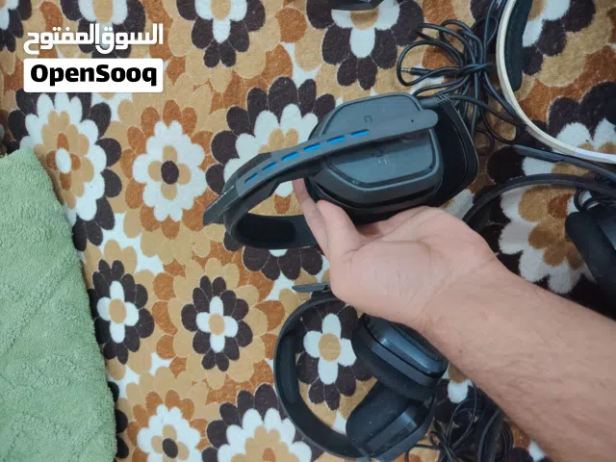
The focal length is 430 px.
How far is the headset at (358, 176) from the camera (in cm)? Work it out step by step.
Endpoints: (202, 217), (470, 131)
True size ≈ 25.3 cm
Size in the image = √((470 - 202)² + (217 - 131)²) = 281 px
Depth = focal length · true size / size in the image = 430 · 25.3 / 281 = 38.7 cm
